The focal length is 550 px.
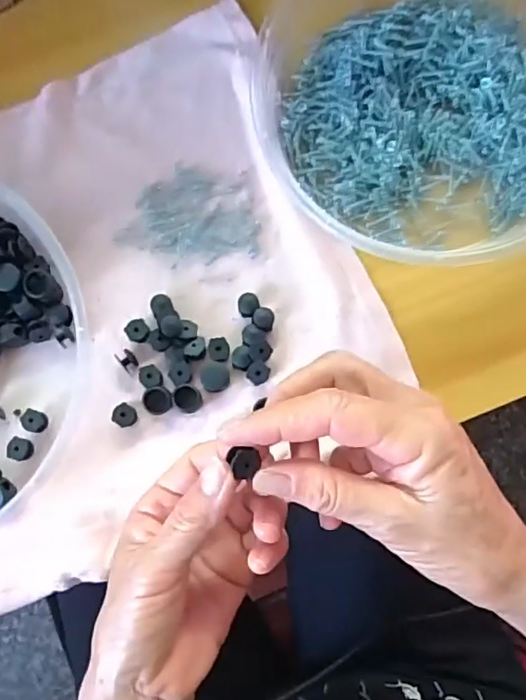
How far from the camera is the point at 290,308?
34.5 cm

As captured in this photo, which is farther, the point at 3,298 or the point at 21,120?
the point at 21,120

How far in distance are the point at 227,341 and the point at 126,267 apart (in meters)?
0.08

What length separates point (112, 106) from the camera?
379 millimetres

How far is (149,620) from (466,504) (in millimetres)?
143

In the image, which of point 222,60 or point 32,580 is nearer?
point 32,580

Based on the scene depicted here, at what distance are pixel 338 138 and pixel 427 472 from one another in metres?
0.23

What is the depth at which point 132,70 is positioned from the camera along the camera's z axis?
1.261 ft

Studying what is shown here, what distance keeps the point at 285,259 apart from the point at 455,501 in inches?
7.56

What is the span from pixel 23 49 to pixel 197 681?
42.1 cm

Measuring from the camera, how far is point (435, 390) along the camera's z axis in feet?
1.13

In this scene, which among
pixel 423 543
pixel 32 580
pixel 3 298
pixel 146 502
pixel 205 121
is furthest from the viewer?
pixel 205 121

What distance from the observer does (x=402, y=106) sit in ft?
1.18

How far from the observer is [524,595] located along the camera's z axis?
21.5cm

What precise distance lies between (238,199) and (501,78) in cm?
17.2

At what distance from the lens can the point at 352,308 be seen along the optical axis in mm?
341

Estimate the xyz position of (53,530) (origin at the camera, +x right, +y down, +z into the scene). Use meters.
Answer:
(-0.122, 0.106, 0.308)

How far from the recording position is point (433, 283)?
346 millimetres

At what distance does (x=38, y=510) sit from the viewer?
31.2 cm

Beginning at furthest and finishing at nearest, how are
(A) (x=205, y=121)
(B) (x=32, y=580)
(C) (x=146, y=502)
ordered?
1. (A) (x=205, y=121)
2. (B) (x=32, y=580)
3. (C) (x=146, y=502)

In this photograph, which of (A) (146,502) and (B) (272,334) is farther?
(B) (272,334)

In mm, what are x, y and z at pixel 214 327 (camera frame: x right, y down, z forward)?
(-29, -12, 340)

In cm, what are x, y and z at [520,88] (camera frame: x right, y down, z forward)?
(15.5, -15.3, 36.0)
